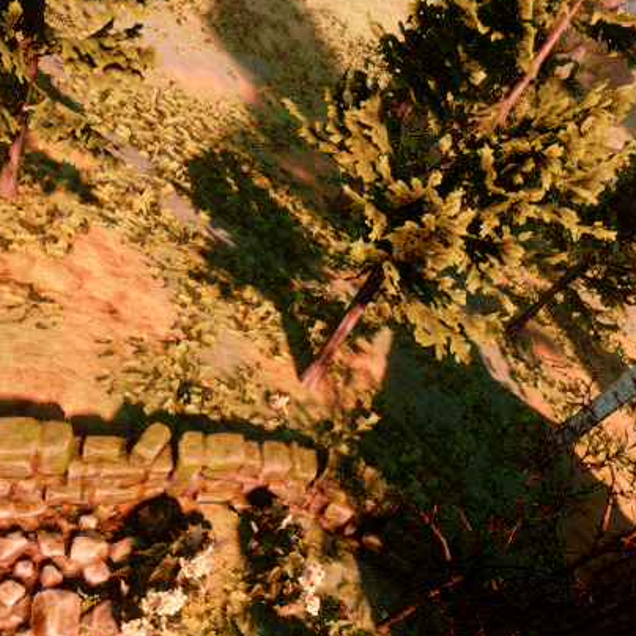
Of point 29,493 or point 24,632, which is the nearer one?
point 24,632

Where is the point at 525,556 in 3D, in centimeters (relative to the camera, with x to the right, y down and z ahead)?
(416, 479, 923)

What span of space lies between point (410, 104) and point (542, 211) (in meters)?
12.2

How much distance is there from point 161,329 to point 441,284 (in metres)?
5.08

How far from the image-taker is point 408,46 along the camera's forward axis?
23.2 feet

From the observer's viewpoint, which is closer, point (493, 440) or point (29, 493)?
point (29, 493)

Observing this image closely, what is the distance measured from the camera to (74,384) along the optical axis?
738 cm

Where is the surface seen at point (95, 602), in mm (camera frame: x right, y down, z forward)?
(-2334, 3023, 5233)

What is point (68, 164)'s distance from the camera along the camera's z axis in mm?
10693

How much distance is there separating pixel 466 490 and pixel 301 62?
25642 millimetres

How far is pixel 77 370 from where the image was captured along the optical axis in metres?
7.61

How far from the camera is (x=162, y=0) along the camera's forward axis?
2341 centimetres

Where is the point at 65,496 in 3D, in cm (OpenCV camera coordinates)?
(-280, 204, 574)

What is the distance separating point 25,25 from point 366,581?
978cm

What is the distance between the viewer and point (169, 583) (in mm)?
5315

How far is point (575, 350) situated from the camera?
19.5 meters

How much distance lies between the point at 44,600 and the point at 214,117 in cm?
1900

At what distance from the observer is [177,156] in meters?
15.2

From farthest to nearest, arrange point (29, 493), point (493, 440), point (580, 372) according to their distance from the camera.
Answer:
point (580, 372) > point (493, 440) > point (29, 493)

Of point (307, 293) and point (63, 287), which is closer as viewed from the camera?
point (63, 287)

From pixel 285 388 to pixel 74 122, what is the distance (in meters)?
5.33

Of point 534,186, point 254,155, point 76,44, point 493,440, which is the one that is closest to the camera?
point 534,186

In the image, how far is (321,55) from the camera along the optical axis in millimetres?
30299
